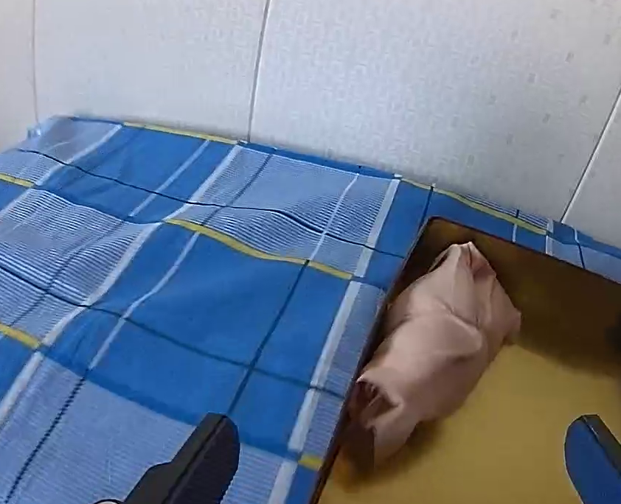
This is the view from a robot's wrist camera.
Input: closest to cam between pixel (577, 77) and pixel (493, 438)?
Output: pixel (493, 438)
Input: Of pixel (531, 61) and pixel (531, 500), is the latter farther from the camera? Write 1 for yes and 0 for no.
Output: 0
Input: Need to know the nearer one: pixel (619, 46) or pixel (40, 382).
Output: pixel (40, 382)
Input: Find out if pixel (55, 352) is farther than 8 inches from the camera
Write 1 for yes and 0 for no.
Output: 1
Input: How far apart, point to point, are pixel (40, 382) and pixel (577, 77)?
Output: roughly 20.8 inches
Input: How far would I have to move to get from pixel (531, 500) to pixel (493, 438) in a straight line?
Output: roughly 2.0 inches
